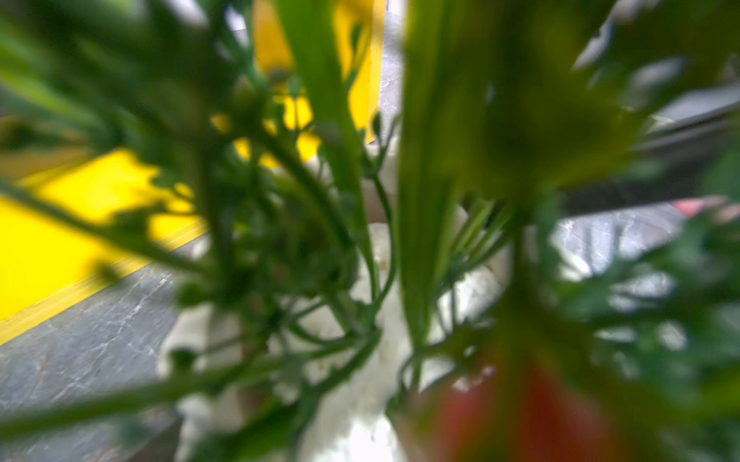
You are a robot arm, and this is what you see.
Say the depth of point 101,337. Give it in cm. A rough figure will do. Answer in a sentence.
The range from the camera to point 101,337 is 13 cm.
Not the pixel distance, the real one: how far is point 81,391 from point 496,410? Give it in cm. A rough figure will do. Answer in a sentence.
Point 496,410 lies at a distance from point 81,391 of about 17 cm.
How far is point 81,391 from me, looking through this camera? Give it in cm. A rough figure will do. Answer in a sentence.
From the look of it, point 81,391 is 12 cm from the camera.
